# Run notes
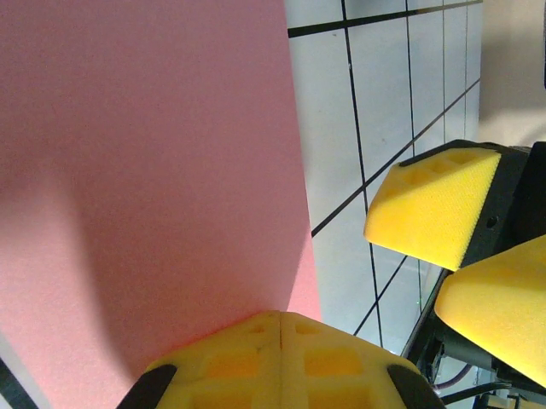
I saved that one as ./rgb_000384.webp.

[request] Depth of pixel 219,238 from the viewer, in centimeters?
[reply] around 13.1cm
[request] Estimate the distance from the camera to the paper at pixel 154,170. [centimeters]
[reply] around 10.6cm
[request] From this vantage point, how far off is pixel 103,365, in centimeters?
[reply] around 9.8cm
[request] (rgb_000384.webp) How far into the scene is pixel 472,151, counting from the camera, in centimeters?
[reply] around 14.3cm
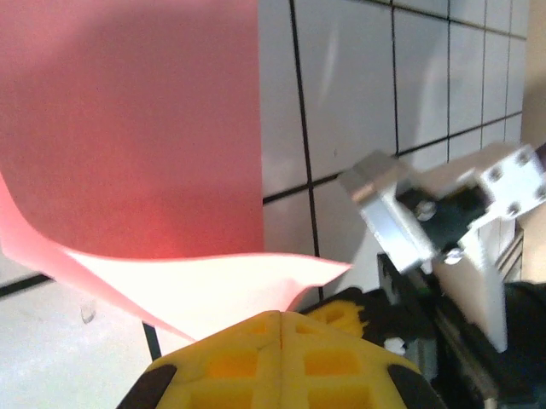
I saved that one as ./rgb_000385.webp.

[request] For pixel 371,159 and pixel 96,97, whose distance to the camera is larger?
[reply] pixel 371,159
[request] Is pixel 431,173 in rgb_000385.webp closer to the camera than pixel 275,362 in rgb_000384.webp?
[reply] no
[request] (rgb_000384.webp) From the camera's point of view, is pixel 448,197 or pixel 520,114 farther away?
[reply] pixel 520,114
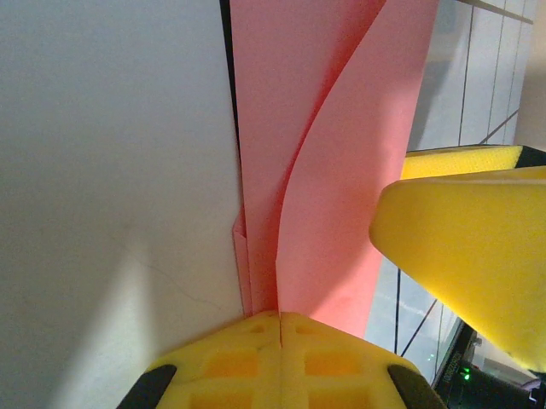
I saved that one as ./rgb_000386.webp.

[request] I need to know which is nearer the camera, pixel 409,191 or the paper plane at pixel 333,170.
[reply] pixel 409,191
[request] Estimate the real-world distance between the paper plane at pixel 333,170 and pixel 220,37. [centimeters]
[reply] around 5.2cm
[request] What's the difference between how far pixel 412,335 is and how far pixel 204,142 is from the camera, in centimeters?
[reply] around 15.1cm
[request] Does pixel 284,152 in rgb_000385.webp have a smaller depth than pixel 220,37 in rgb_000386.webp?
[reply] no
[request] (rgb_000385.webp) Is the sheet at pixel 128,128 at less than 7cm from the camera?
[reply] no
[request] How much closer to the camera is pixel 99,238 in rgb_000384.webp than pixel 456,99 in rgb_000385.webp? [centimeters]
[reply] 22.4cm
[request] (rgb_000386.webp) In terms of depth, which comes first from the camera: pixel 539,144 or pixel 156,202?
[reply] pixel 156,202
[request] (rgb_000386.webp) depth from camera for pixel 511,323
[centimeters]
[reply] around 5.7cm
